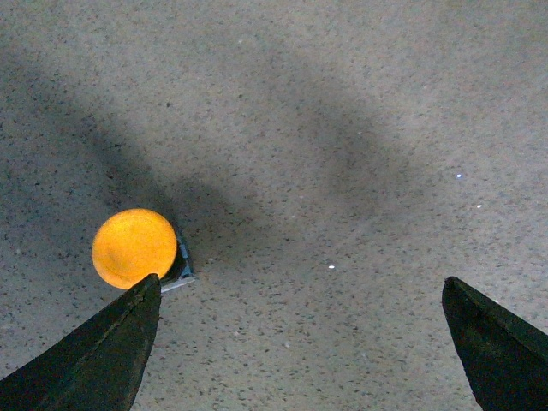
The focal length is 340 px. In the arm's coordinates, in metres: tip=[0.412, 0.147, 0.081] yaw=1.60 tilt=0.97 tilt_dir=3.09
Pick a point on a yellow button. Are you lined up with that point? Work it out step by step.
Yellow button: pixel (135, 241)
Where the gripper would land, going straight down: (258, 330)
Error right in the image ≈ -0.066 m
Error up in the image ≈ 0.032 m
Image right, in the arm's axes = (cos(yaw), sin(yaw)) = (cos(1.60), sin(1.60)) = (-0.029, 1.000)
Image up, in the arm's axes = (-sin(yaw), cos(yaw)) = (-1.000, -0.029)
Move = error right × image right + error up × image up = -0.066 × (-0.029, 1.000) + 0.032 × (-1.000, -0.029) = (-0.030, -0.067) m
Target = tip + move = (0.412, 0.147) + (-0.030, -0.067) = (0.382, 0.080) m
Distance to move = √((-0.030)² + (-0.067)²) = 0.073 m
Lined up (within 0.02 m)? 0.073 ≥ 0.02, so no
